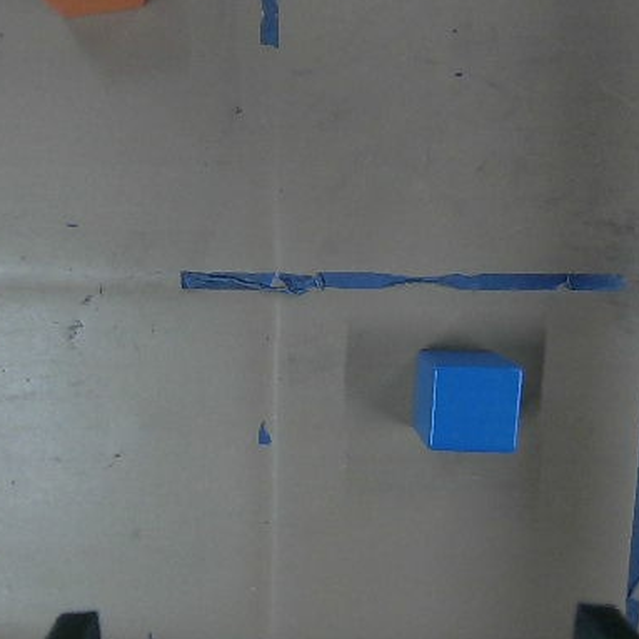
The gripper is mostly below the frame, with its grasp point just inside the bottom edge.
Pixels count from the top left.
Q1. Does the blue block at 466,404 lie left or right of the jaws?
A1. Right.

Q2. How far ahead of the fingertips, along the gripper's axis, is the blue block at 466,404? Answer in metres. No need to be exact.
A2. Around 0.26 m forward.

